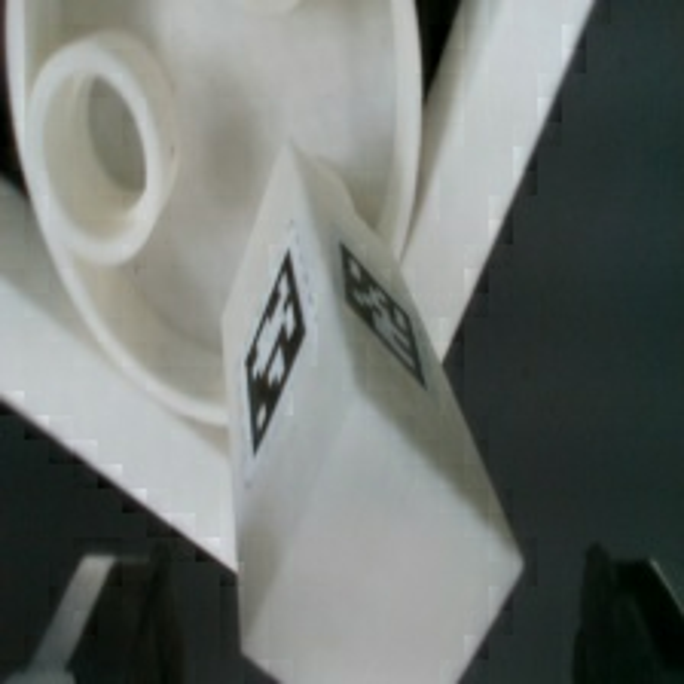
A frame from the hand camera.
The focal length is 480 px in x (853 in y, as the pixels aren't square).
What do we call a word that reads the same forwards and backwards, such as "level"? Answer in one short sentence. It is called a palindrome.
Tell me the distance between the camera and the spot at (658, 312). 178mm
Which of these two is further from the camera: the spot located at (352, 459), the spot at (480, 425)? the spot at (480, 425)
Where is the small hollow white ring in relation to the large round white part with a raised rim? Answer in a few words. Inside the large round part
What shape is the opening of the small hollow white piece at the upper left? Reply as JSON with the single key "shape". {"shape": "round"}
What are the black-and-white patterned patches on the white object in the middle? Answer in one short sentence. They are square fiducial markers, similar to QR codes.
